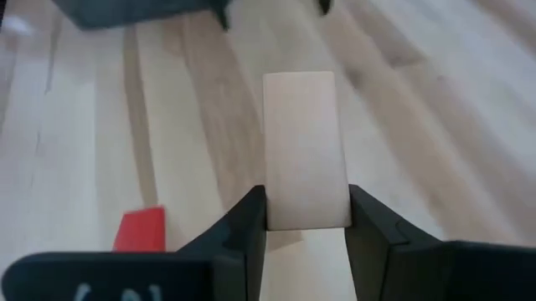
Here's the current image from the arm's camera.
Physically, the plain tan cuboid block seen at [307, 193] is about 0.058 m in length.
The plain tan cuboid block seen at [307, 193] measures 0.027 m across.
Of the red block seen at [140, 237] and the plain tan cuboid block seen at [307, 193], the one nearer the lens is the plain tan cuboid block.
